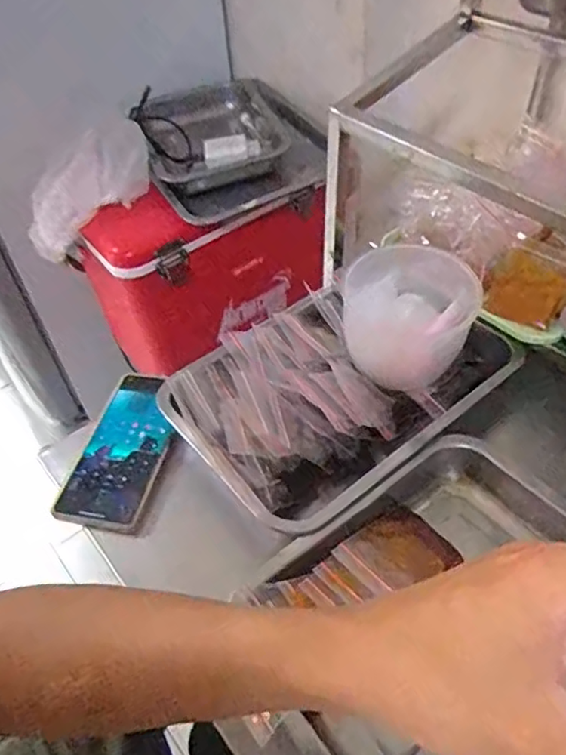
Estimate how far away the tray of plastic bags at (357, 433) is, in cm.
54.5
